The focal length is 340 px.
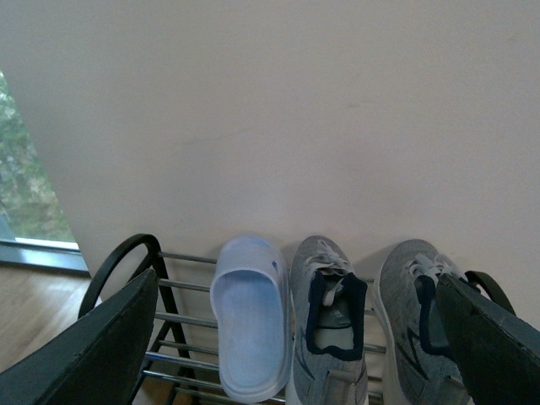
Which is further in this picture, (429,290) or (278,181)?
(278,181)

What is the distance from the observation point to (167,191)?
505 millimetres

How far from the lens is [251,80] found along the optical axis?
1.332ft

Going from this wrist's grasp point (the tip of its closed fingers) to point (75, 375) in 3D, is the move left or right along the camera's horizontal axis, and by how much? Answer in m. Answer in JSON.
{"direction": "left", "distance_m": 0.045}

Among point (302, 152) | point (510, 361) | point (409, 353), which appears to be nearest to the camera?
point (510, 361)

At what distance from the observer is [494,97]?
0.374 m

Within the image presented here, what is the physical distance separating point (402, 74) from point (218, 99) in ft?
0.722

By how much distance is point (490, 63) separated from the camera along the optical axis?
35.8 cm

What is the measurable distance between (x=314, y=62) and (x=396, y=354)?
345 millimetres

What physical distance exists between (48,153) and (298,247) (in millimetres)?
401

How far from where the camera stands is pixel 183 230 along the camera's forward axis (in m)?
0.536

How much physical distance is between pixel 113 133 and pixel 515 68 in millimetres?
499

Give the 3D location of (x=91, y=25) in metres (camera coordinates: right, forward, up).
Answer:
(-0.215, 0.400, 0.218)

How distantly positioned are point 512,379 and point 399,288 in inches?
13.98

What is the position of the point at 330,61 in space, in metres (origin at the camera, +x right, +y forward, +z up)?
(0.068, 0.381, 0.166)

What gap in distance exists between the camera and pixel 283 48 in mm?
382

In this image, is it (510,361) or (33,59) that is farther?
(33,59)

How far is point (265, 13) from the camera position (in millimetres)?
367

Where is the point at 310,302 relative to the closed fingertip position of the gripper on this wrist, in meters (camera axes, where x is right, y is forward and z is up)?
(0.032, 0.233, -0.073)

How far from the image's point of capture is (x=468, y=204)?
1.442ft

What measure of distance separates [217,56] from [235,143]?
10.8 cm

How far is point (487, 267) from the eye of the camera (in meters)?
0.479

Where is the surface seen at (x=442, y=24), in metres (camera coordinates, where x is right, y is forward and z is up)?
(0.180, 0.347, 0.190)

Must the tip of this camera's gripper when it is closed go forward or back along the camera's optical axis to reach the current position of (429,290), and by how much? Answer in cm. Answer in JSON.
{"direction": "forward", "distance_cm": 25.2}

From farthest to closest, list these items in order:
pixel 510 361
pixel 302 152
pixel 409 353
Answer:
pixel 302 152
pixel 409 353
pixel 510 361

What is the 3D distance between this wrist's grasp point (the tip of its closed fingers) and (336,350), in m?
0.232

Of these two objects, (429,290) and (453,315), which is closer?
(453,315)
